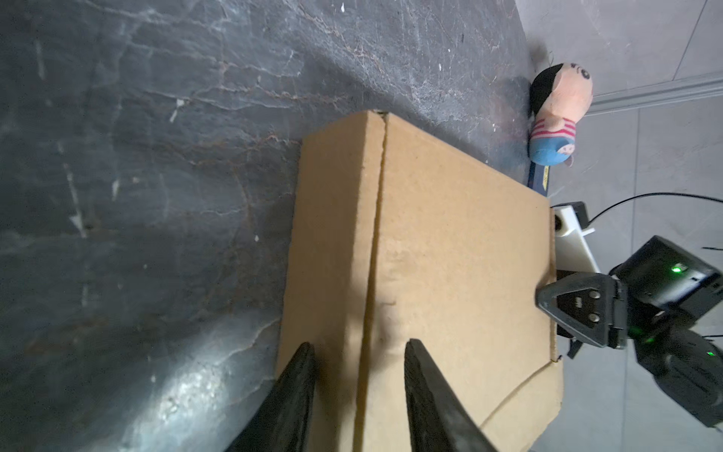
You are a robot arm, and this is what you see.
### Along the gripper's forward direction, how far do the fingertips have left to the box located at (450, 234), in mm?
55mm more.

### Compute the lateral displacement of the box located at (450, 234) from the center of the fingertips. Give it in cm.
It comes to 5.0cm to the right.

